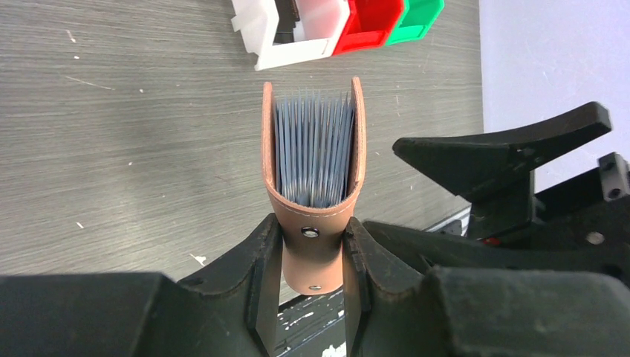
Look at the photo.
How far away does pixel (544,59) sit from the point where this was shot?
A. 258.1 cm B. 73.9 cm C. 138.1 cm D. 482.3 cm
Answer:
B.
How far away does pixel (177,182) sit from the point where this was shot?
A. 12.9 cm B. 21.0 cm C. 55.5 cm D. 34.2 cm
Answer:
D.
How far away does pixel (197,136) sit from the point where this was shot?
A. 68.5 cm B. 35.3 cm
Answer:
B.
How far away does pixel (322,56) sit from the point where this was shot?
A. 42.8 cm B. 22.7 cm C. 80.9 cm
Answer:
A.
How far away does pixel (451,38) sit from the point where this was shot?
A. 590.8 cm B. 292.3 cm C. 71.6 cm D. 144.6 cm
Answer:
C.
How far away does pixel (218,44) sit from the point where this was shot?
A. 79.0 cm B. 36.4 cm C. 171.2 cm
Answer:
B.
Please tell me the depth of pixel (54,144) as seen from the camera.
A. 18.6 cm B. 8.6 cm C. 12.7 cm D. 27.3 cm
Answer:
D.
